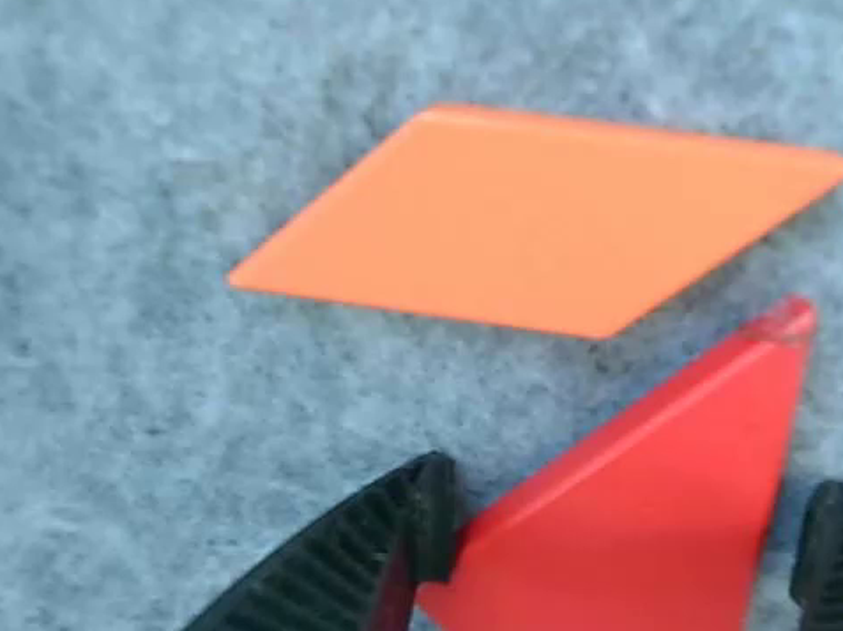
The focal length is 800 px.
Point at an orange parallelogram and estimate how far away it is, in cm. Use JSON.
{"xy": [538, 221], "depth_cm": 9.2}
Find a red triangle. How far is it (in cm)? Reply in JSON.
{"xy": [644, 592], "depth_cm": 11.0}
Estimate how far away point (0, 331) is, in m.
0.11
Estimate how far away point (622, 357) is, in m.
0.11
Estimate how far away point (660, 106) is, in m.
0.10
